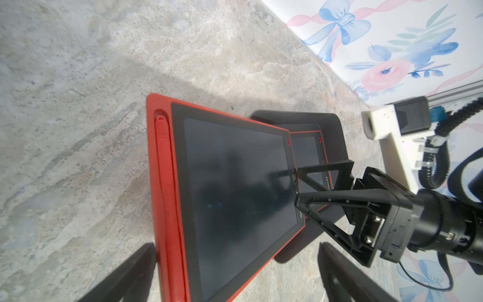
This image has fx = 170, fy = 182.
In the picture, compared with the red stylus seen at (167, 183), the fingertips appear lower.
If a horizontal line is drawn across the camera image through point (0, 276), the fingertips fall above it.
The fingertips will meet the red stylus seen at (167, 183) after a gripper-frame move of 3.7 cm left, 3.6 cm up and 0.9 cm forward.
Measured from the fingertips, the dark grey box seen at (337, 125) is 35.0 cm away.
